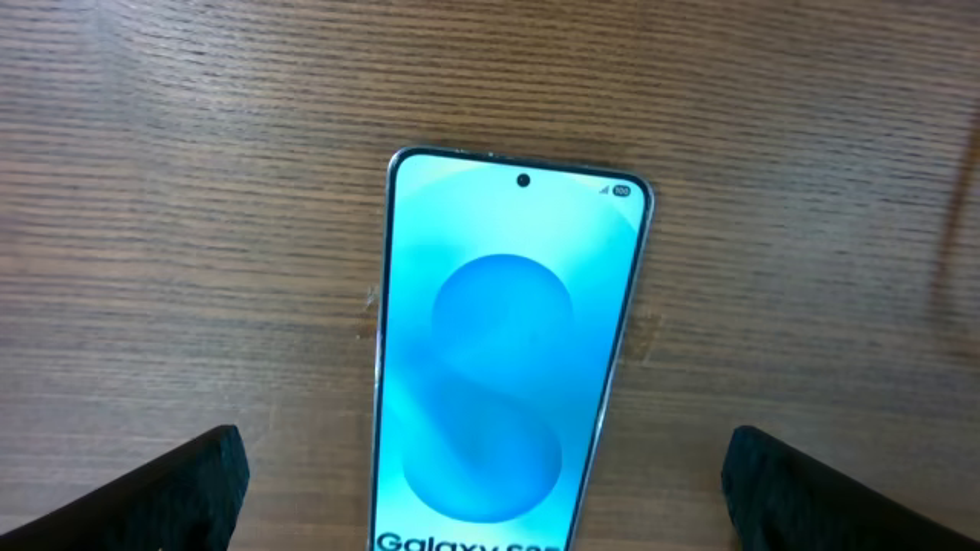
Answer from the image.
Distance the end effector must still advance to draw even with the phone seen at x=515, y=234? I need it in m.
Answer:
0.06 metres.
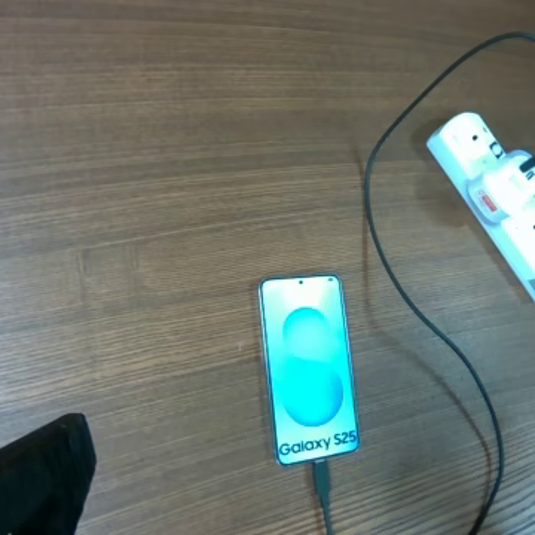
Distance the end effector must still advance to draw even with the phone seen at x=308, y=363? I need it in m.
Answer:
0.24 metres.
